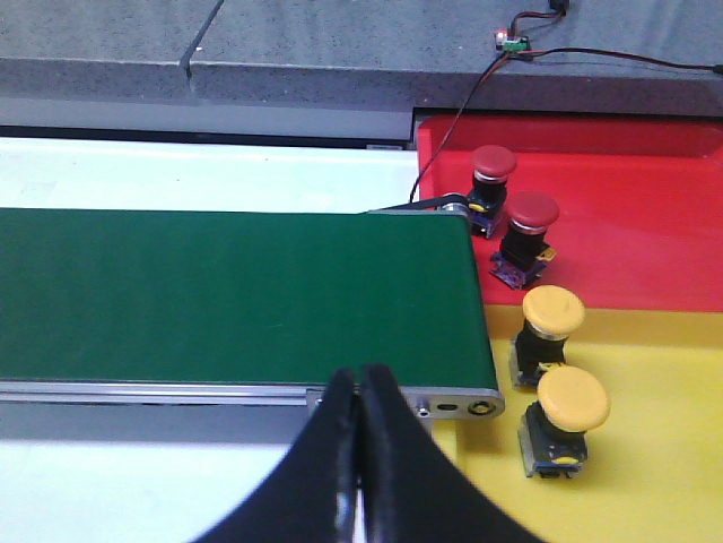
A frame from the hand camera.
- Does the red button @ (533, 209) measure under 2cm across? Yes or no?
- No.
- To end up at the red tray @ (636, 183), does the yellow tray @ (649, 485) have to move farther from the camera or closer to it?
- Farther.
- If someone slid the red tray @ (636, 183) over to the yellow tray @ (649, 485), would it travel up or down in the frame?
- Down.
